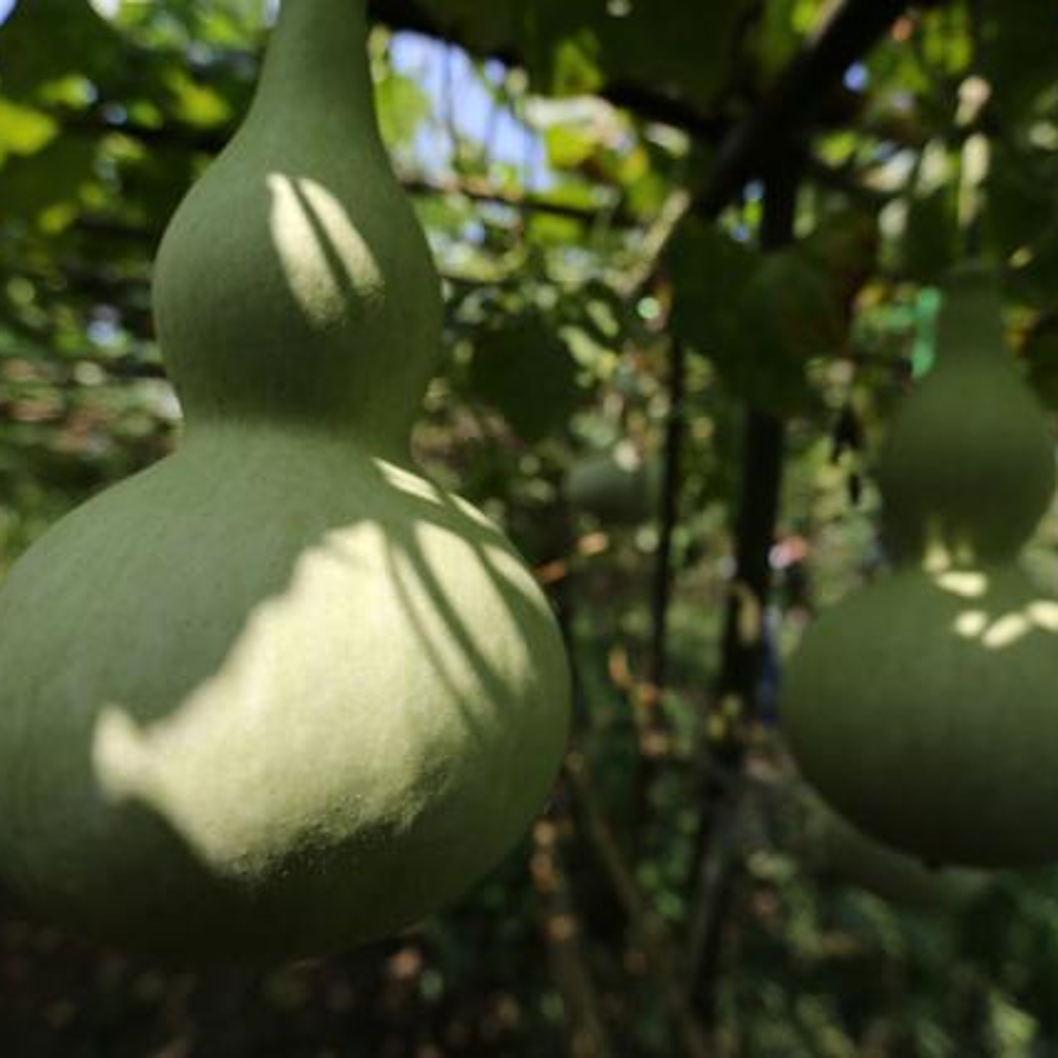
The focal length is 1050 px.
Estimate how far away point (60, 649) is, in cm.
38.3
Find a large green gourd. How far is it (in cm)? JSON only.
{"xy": [974, 644], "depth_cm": 55.1}
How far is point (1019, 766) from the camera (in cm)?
52.1
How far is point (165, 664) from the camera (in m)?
0.38
